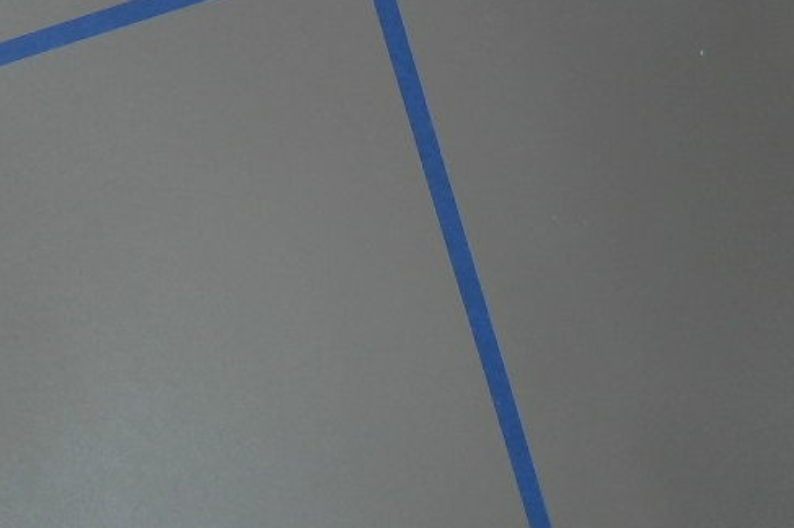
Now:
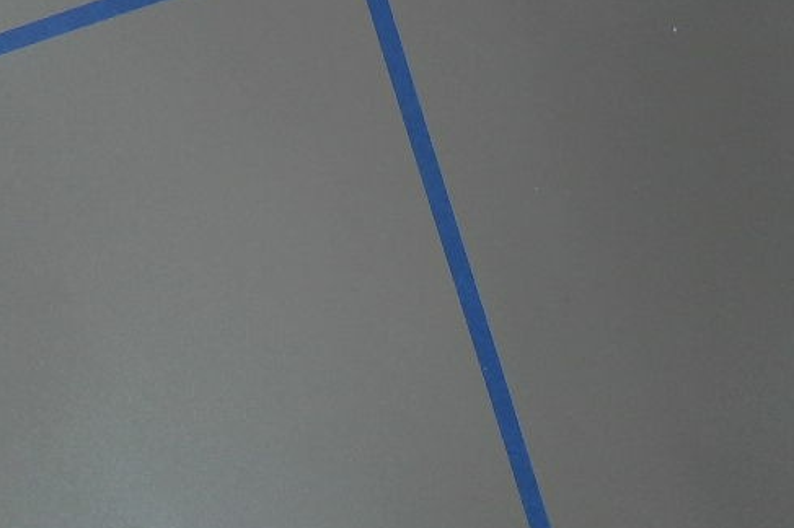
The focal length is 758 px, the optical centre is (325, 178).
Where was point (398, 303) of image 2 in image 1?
[408, 333]
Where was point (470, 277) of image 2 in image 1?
[482, 306]
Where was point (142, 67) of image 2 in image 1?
[139, 85]
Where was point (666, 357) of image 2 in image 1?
[680, 387]
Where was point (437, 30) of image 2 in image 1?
[452, 49]
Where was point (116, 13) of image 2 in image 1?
[111, 28]
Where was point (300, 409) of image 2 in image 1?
[305, 442]
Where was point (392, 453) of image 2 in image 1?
[399, 486]
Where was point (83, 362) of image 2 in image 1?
[77, 395]
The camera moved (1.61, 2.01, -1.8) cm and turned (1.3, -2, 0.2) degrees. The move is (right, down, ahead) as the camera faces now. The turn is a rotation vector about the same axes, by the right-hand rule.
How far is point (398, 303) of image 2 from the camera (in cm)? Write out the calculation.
In image 1: (408, 333)
Lens distortion: small
With the camera's turn undone = (408, 333) rotated by (-1.3, 2, -0.2) degrees = (436, 351)
Shift in y = 351 − 303 = 48 px
Pixels from centre = 351 − 178 = 173 px
Depth = (focal length × move down − pixels from centre × move ahead) / shift = (758 × 2.01 − 173 × (-1.8)) / 48 = (1523.58 − (-311.4)) / 48 = 1834.98 / 48 = 38.2 cm
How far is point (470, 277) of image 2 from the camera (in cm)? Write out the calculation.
In image 1: (482, 306)
Lens distortion: small
With the camera's turn undone = (482, 306) rotated by (-1.3, 2, -0.2) degrees = (511, 324)
Shift in y = 324 − 277 = 47 px
Pixels from centre = 324 − 178 = 146 px
Depth = (focal length × move down − pixels from centre × move ahead) / shift = (758 × 2.01 − 146 × (-1.8)) / 47 = (1523.58 − (-262.8)) / 47 = 1786.38 / 47 = 38.0 cm
